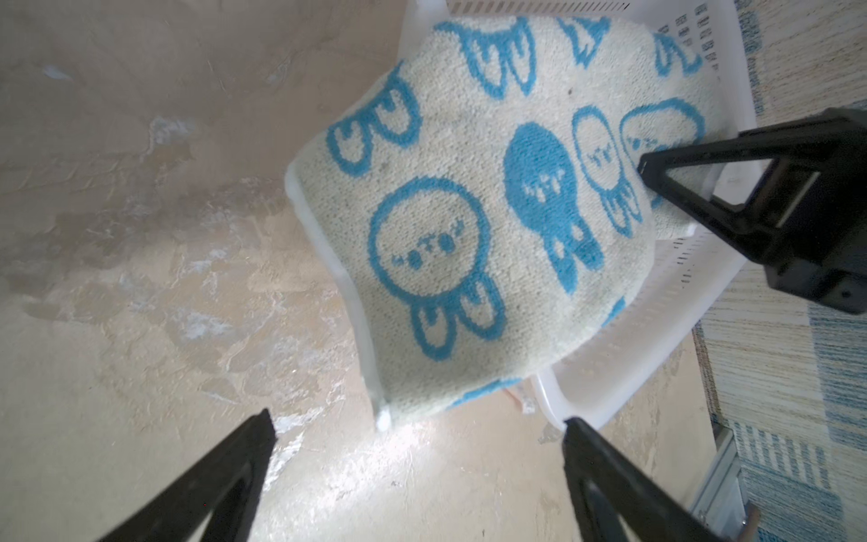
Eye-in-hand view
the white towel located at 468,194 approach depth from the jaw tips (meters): 0.05
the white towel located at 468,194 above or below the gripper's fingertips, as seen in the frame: above
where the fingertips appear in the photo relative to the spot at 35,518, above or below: above
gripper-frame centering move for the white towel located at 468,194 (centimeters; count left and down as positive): (-2, -6)
